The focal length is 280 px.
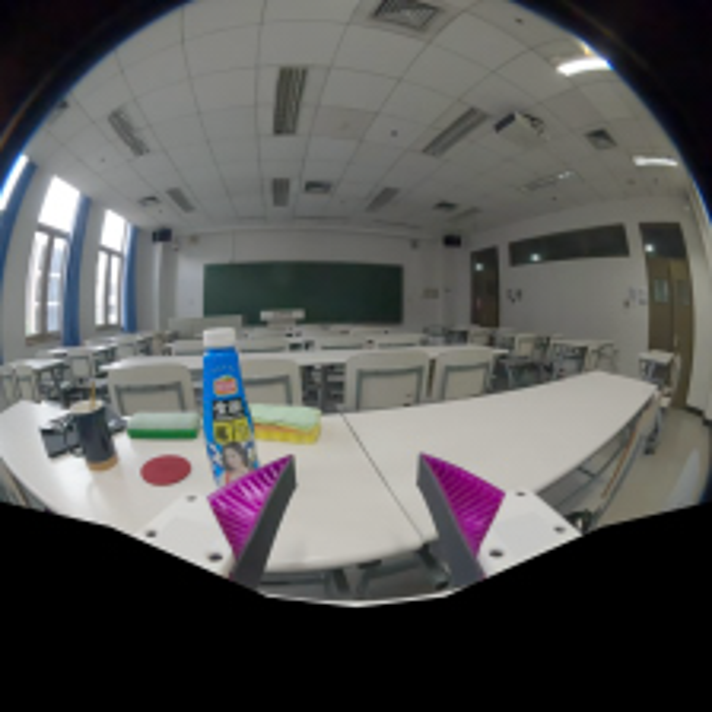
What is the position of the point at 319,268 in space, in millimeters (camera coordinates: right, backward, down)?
(-847, -6172, -1990)

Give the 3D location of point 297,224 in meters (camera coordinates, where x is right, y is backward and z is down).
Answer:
(-1.332, -5.701, -2.952)

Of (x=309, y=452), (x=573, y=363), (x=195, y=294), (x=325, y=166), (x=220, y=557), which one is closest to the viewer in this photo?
(x=220, y=557)

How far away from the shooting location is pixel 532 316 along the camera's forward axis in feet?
15.643

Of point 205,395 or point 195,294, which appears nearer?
point 205,395

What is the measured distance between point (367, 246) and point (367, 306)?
4.948 feet

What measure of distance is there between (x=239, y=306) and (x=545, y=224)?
22.123 feet

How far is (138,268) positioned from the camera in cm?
461.8

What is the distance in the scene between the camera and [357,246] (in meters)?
6.397

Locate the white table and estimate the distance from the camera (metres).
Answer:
(446, 437), 0.485 metres

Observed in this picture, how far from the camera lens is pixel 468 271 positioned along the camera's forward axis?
260.82 inches

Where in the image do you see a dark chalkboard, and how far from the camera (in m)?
(303, 290), 6.156 m

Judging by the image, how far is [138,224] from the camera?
3.828m

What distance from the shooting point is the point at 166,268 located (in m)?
5.179

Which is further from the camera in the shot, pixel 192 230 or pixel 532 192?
pixel 192 230

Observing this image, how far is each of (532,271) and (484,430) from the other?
5.581m

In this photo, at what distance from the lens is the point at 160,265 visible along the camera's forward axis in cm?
488.1

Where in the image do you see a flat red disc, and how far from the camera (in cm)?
(166, 472), 31.2 cm

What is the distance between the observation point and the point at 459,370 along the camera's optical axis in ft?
4.993

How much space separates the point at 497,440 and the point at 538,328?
539.2 cm
